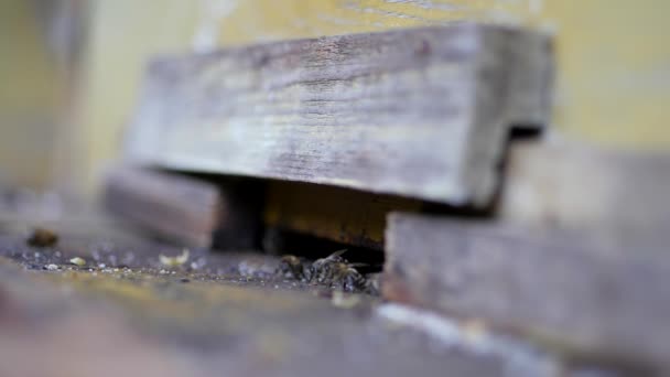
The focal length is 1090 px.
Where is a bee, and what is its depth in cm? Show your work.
Location: (345, 277)
Endpoints: (327, 272), (366, 283)
Size in pixels = sqrt((366 - 327)^2 + (283 - 272)^2) = 41 px
Physical size ≈ 1.2 cm
Distance from the camera = focal length * physical size / size in pixels = 1090 * 1.2 / 41 = 31.9 cm
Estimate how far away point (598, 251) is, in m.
0.24
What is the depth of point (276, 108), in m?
0.35
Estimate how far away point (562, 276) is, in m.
0.25
